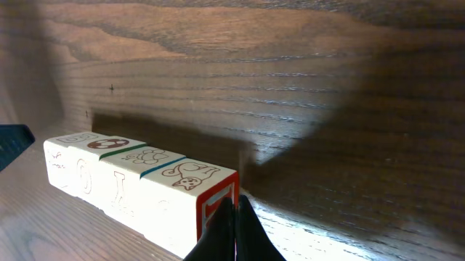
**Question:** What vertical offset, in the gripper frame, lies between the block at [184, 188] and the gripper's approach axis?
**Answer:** Target offset 1.4 cm up.

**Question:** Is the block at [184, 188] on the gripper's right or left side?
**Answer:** Should be left.

